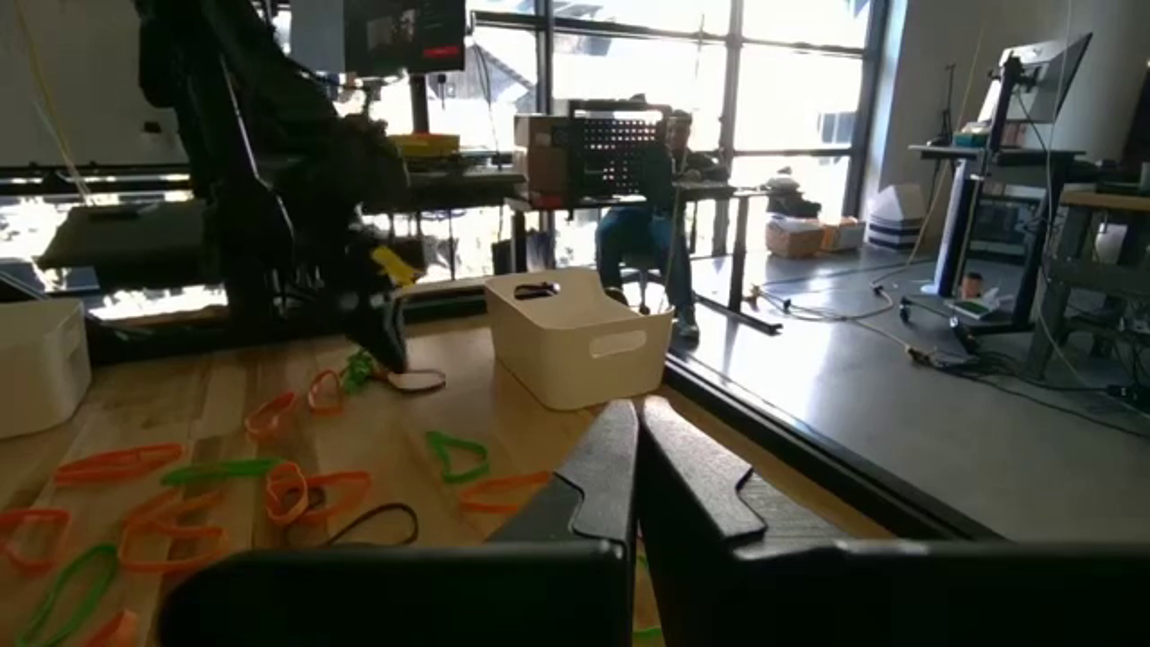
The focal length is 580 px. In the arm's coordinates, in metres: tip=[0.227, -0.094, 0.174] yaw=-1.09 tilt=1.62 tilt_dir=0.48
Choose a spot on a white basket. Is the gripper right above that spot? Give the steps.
White basket: at (581, 349)
Where the gripper would land: below the image
Gap right in the image ≈ -0.014 m
Gap up in the image ≈ 0.373 m
Image right, in the arm's axes = (cos(yaw), sin(yaw)) = (cos(-1.09), sin(-1.09)) = (0.462, -0.887)
Image up, in the arm's axes = (-sin(yaw), cos(yaw)) = (0.887, 0.462)
Move = gap right * image right + gap up * image up = -0.014 * (0.462, -0.887) + 0.373 * (0.887, 0.462) = (0.324, 0.185) m
Target = tip + move = (0.227, -0.094) + (0.324, 0.185) = (0.551, 0.091) m
Distance to move = sqrt(0.324^2 + 0.185^2) = 0.373 m
Lined up (within 0.02 m)? 0.373 >= 0.02, so no
